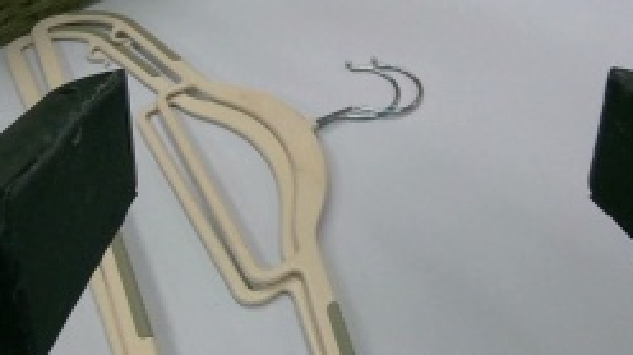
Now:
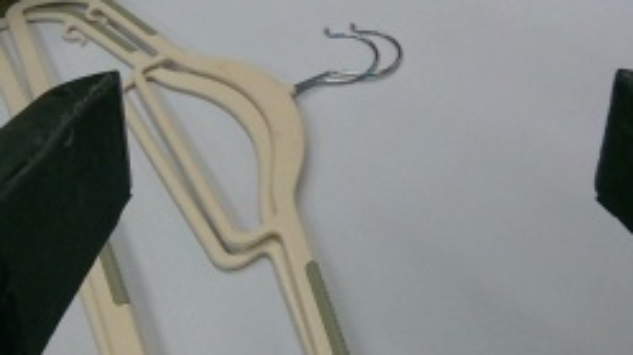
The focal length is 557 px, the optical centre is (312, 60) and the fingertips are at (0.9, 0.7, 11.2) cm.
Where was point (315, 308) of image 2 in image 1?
[336, 350]
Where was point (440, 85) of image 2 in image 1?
[459, 126]
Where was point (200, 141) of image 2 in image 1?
[223, 173]
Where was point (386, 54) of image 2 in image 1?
[407, 92]
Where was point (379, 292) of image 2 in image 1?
[399, 336]
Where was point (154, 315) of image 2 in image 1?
[176, 349]
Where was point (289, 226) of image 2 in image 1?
[311, 264]
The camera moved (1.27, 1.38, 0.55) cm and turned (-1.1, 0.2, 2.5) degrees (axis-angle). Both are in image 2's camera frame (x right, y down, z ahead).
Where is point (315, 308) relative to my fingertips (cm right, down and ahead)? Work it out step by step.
Match in image 1: (336, 350)
Lens distortion: small
Without the rotation = (336, 350) rotated by (1.1, -0.2, -2.5) degrees = (346, 335)
Disparity in x = 346 - 315 = 31 px
Pixels from centre = 346 - 312 = 34 px
Depth = (focal length * move right - pixels from centre * move ahead) / disparity = (557 * 1.27 - 34 * 0.55) / 31 = (707.39 - 18.7) / 31 = 688.69 / 31 = 22.2 cm
Right of the camera = (x - centre x) * depth / focal length = (315 - 312) * 22.2 / 557 = 0.1 cm
Down from the camera = (y - centre y) * depth / focal length = (308 - 60) * 22.2 / 557 = 9.9 cm
Offset = (right, down, depth) - fingertips = (0.1, 9.9, 22.2) - (0.9, 0.7, 11.2) = (-0.8, 9.2, 11.0) cm
Would closing now pinch that exact spot? no
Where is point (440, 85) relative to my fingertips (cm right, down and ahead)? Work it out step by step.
Match in image 1: (459, 126)
Lens distortion: small
Without the rotation = (459, 126) rotated by (1.1, -0.2, -2.5) degrees = (459, 109)
Disparity in y = 109 - 85 = 24 px
Pixels from centre = 109 - 60 = 49 px
Depth = (focal length * move down - pixels from centre * move ahead) / disparity = (557 * 1.38 - 49 * 0.55) / 24 = (768.66 - 26.95) / 24 = 741.71 / 24 = 30.9 cm
Right of the camera = (x - centre x) * depth / focal length = (440 - 312) * 30.9 / 557 = 7.1 cm
Down from the camera = (y - centre y) * depth / focal length = (85 - 60) * 30.9 / 557 = 1.4 cm
Offset = (right, down, depth) - fingertips = (7.1, 1.4, 30.9) - (0.9, 0.7, 11.2) = (6.2, 0.7, 19.7) cm
Would closing now pinch that exact spot? no
